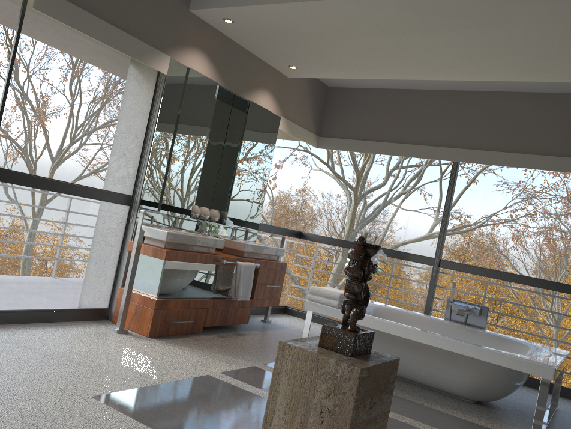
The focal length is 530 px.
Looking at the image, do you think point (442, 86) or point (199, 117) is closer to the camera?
point (199, 117)

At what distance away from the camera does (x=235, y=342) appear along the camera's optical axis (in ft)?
15.4

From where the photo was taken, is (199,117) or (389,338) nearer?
(389,338)

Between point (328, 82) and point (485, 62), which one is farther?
point (328, 82)

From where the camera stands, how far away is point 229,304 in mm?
5049

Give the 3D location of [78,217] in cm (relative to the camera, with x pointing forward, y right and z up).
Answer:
(564, -219, -3)

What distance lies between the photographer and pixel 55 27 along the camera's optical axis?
8247mm

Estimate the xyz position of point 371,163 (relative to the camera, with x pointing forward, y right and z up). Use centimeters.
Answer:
(1893, 307, 183)

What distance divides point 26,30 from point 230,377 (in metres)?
7.20

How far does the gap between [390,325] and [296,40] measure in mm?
2678

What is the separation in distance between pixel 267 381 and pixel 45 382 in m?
1.45

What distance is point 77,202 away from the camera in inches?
221

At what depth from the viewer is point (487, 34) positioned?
157 inches

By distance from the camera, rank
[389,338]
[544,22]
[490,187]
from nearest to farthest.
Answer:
[544,22], [389,338], [490,187]

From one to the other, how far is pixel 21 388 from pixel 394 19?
11.4 feet

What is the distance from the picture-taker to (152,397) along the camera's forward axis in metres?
2.94

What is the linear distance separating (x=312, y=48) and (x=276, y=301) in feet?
8.59

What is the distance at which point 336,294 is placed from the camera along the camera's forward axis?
4396 mm

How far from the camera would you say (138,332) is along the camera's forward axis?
4.30 m

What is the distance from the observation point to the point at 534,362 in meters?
3.59

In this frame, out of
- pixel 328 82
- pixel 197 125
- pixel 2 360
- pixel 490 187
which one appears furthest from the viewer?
pixel 490 187

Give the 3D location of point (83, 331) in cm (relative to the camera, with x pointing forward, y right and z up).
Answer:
(402, -152, -88)

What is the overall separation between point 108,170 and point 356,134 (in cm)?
386
